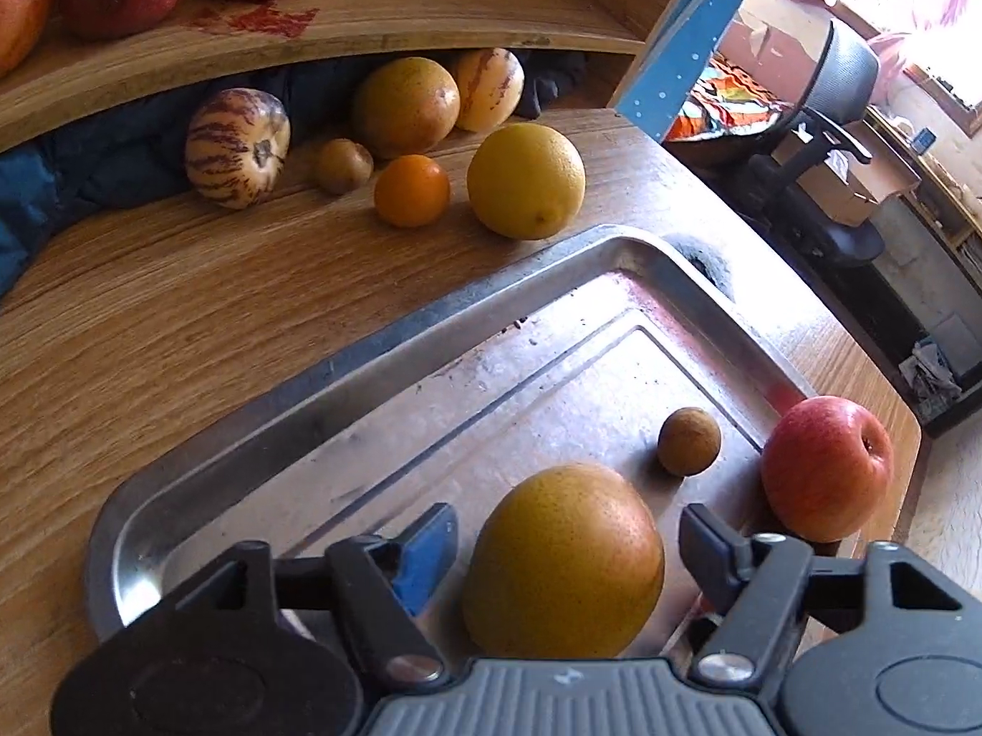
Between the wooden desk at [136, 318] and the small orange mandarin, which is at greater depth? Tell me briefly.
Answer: The small orange mandarin is the more distant one.
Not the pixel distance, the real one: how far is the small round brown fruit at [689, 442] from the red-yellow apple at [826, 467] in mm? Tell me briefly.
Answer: Around 59 mm.
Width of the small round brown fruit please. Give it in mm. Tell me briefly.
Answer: About 27 mm, judging by the image.
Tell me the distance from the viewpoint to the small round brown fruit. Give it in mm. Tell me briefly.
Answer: Somewhere near 207 mm.
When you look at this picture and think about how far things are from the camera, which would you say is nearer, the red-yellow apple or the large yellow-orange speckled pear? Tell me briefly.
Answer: The large yellow-orange speckled pear, it seems.
